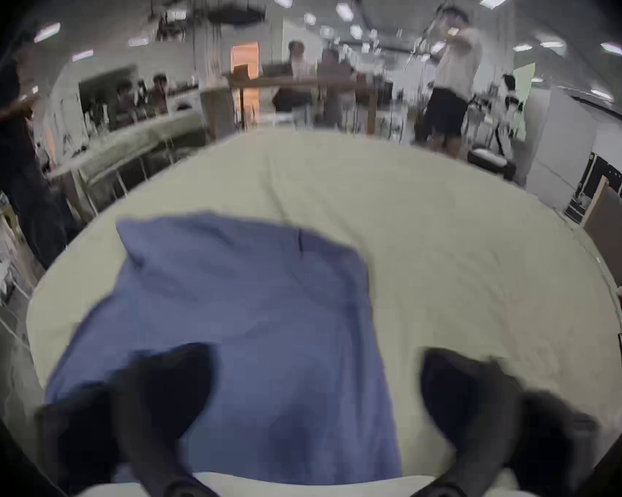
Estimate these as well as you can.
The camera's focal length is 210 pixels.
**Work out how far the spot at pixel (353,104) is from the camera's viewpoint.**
185.7 cm

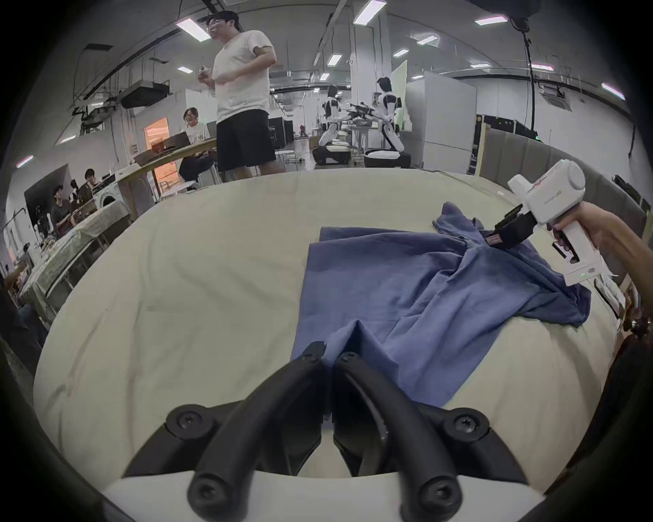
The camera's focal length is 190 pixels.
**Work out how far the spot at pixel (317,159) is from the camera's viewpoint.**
323.8 cm

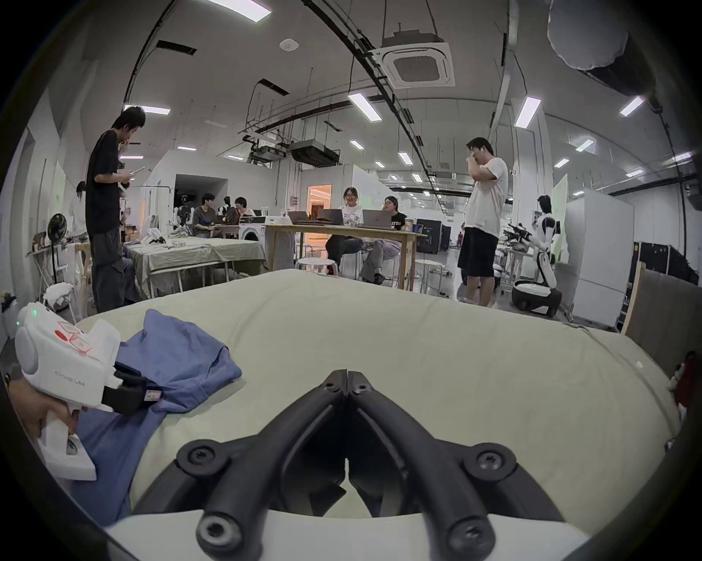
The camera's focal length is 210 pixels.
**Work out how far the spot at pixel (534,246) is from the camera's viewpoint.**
200.1 cm

